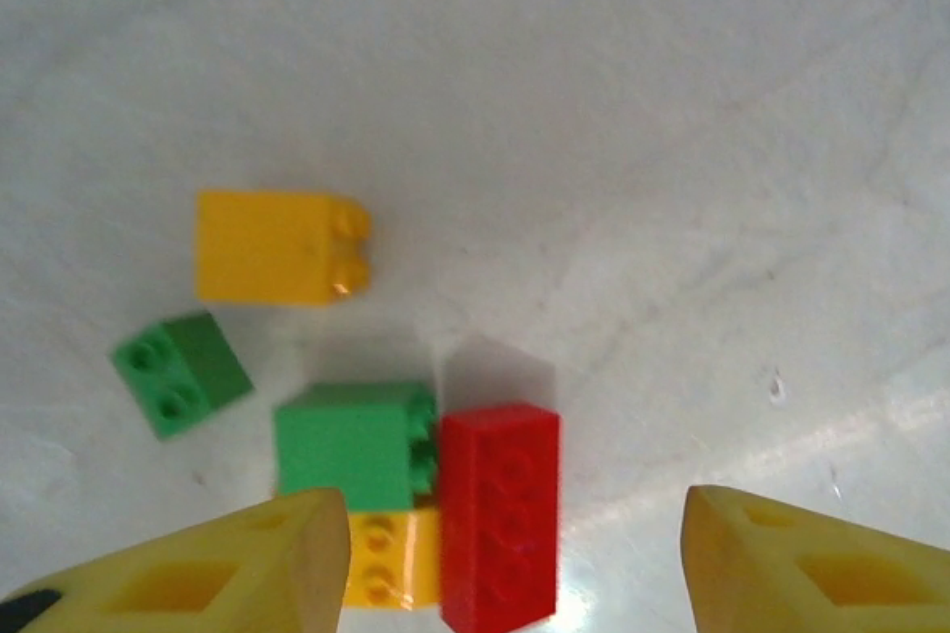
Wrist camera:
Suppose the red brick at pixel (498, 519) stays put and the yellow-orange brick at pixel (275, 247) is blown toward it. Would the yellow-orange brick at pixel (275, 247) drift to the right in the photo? Yes.
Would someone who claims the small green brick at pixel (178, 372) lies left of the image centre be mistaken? No.
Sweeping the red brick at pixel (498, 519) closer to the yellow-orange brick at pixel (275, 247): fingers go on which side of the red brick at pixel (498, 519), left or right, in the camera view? Right.
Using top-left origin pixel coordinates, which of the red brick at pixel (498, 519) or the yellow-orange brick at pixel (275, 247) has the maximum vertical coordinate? The red brick.
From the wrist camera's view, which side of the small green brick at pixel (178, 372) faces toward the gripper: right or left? Right.
